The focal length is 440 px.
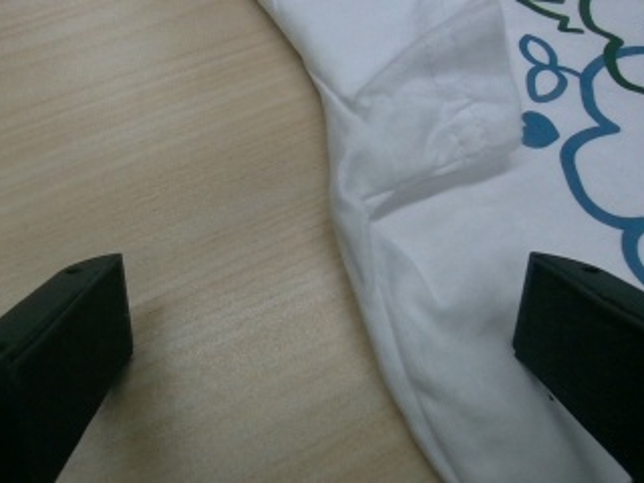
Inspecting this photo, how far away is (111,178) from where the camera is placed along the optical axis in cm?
11.8

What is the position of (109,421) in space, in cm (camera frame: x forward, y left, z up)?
(8.9, 4.5, -3.8)

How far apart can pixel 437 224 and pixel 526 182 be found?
30 millimetres

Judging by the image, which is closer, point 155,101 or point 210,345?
point 210,345

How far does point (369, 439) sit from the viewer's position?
0.305ft

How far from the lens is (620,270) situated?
11.4 centimetres

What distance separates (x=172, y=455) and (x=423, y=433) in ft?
0.174

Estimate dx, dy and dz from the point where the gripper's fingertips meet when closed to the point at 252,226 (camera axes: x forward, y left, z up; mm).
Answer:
(1, 19, 12)

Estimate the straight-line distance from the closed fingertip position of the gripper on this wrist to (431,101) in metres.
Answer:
0.053

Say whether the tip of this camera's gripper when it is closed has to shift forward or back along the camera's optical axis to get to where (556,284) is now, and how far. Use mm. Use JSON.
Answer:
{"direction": "back", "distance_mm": 35}

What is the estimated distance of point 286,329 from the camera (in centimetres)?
10.3

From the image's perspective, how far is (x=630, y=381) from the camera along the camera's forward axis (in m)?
0.067

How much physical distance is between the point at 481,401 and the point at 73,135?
0.131 metres

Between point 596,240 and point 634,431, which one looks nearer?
point 634,431

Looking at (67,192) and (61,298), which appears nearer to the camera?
(61,298)

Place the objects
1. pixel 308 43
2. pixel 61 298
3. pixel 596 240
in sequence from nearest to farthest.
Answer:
pixel 61 298
pixel 596 240
pixel 308 43

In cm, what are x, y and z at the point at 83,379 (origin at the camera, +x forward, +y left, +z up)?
(6.8, 3.9, -2.3)

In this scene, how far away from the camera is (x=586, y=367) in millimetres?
74

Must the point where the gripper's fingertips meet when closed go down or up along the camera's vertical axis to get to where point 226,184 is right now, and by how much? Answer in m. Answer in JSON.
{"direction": "up", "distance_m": 0.024}

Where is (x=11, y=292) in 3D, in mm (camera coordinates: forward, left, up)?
(100, 76, -13)

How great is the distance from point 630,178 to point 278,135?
0.100m

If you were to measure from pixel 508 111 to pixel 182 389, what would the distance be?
0.107 metres

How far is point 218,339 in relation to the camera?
0.328 ft

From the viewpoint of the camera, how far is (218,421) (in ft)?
0.301

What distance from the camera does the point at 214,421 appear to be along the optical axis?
9.2 cm

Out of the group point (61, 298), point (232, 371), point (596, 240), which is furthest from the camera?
point (596, 240)
